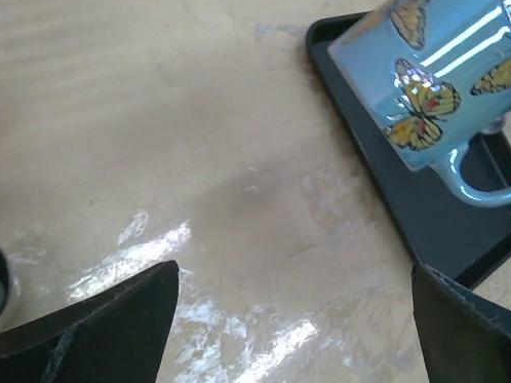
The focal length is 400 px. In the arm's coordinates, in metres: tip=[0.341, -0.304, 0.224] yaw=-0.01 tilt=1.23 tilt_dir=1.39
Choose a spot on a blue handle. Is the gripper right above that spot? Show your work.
Blue handle: pixel (448, 168)
Where the gripper would land: (192, 314)
Gap right in the image: about 0.088 m
Gap up in the image: about 0.062 m
Image right, in the arm's axes = (cos(yaw), sin(yaw)) = (cos(-0.01), sin(-0.01)) = (1.000, -0.010)
Image up, in the arm's axes = (-sin(yaw), cos(yaw)) = (0.010, 1.000)
Move = gap right * image right + gap up * image up = 0.088 * (1.000, -0.010) + 0.062 * (0.010, 1.000) = (0.089, 0.061) m
Target = tip + move = (0.341, -0.304) + (0.089, 0.061) = (0.430, -0.243) m
Length of the move = sqrt(0.089^2 + 0.061^2) = 0.108 m
Lined up (within 0.02 m)? 0.108 >= 0.02, so no
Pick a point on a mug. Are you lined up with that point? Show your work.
Mug: pixel (485, 32)
Where the gripper would land: (192, 314)
Gap right in the image: about 0.065 m
Gap up in the image: about 0.099 m
Image right, in the arm's axes = (cos(yaw), sin(yaw)) = (cos(-0.01), sin(-0.01)) = (1.000, -0.010)
Image up, in the arm's axes = (-sin(yaw), cos(yaw)) = (0.010, 1.000)
Move = gap right * image right + gap up * image up = 0.065 * (1.000, -0.010) + 0.099 * (0.010, 1.000) = (0.066, 0.098) m
Target = tip + move = (0.341, -0.304) + (0.066, 0.098) = (0.407, -0.206) m
Length of the move = sqrt(0.066^2 + 0.098^2) = 0.118 m
Lined up (within 0.02 m)? 0.118 >= 0.02, so no
